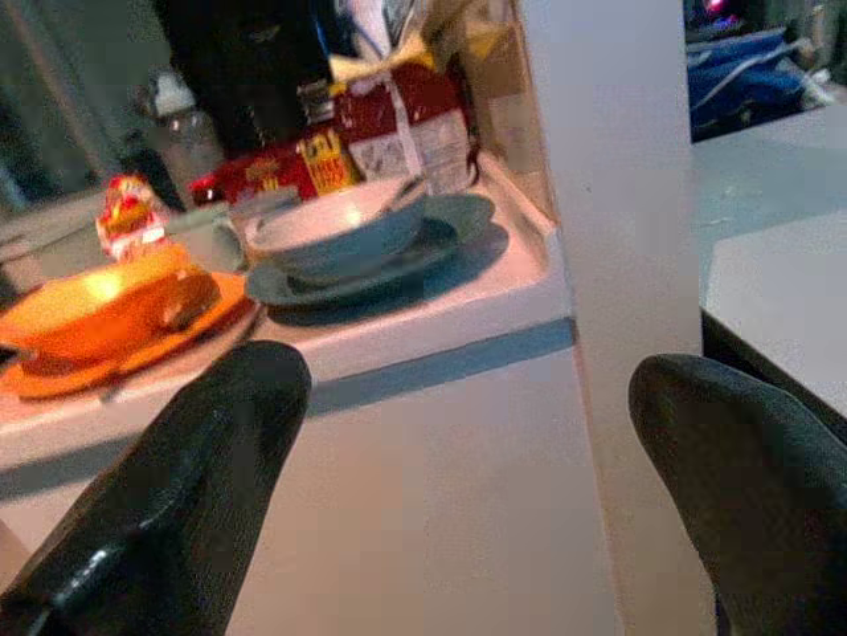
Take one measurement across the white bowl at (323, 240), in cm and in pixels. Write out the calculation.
Physical span: about 12.4 cm
Edges: (269, 259), (424, 208)
Span in pixels = sqrt((424 - 269)^2 + (259 - 208)^2) = 163 px
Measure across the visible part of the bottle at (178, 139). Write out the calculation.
Physical span: about 8.6 cm
Edges: (158, 149), (212, 123)
Span in pixels = sqrt((212 - 158)^2 + (149 - 123)^2) = 60 px
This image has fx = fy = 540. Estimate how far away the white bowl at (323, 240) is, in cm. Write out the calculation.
Distance = focal length * physical span / span in pixels = 540 * 12.4 / 163 = 41.1 cm
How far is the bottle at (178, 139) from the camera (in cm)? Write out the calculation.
Distance = focal length * physical span / span in pixels = 540 * 8.6 / 60 = 77.4 cm
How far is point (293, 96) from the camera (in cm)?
84.1
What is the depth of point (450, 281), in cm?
42.1
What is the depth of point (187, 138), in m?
0.774
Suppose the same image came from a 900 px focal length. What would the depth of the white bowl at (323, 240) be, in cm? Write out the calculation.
Distance = focal length * physical span / span in pixels = 900 * 12.4 / 163 = 68.5 cm
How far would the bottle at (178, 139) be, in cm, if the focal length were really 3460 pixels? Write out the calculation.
Distance = focal length * physical span / span in pixels = 3460 * 8.6 / 60 = 495.9 cm
